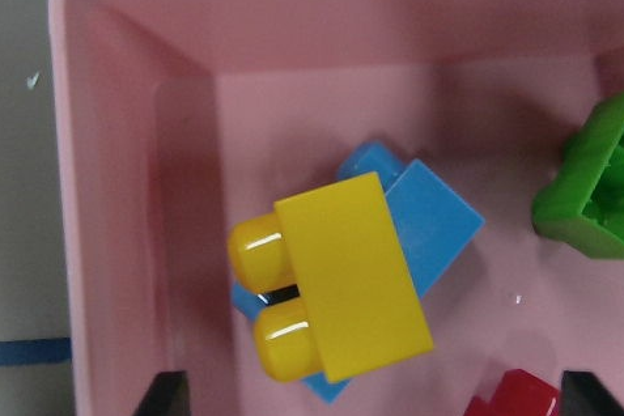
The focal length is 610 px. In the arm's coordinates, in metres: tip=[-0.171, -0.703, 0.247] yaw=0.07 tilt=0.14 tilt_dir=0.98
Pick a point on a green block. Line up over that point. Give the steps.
Green block: at (606, 156)
Spot straight below the gripper: (351, 317)
Gap right in the image ≈ 0.112 m
Gap up in the image ≈ 0.058 m
Image right, in the arm's axes = (cos(yaw), sin(yaw)) = (cos(0.07), sin(0.07)) = (0.998, 0.070)
Image up, in the arm's axes = (-sin(yaw), cos(yaw)) = (-0.070, 0.998)
Move = gap right * image right + gap up * image up = 0.112 * (0.998, 0.070) + 0.058 * (-0.070, 0.998) = (0.108, 0.066) m
New position = tip + move = (-0.171, -0.703) + (0.108, 0.066) = (-0.063, -0.637) m
Distance to move = sqrt(0.108^2 + 0.066^2) = 0.127 m
Lined up already (within 0.02 m)? 0.127 >= 0.02, so no
